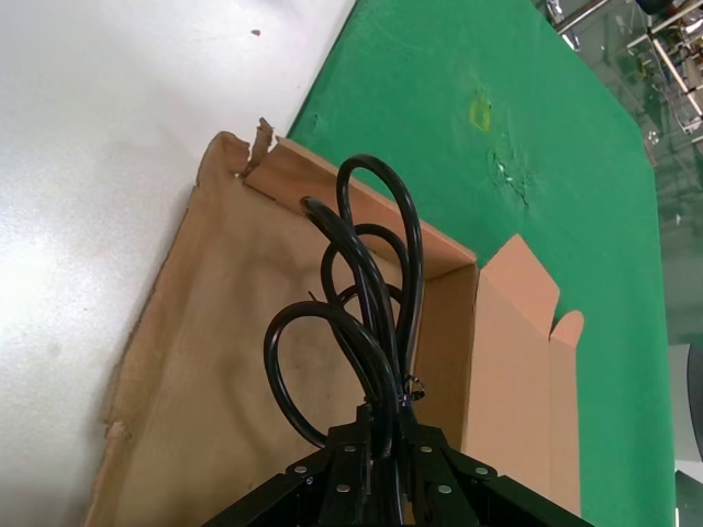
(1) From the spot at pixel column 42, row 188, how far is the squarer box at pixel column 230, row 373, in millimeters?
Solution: Looks like 142 mm.
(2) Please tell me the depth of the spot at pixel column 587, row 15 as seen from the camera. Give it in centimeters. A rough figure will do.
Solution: The spot at pixel column 587, row 15 sits about 209 cm away.
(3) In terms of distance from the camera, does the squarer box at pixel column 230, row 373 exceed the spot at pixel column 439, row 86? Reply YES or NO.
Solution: NO
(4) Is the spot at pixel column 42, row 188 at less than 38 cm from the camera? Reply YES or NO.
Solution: YES
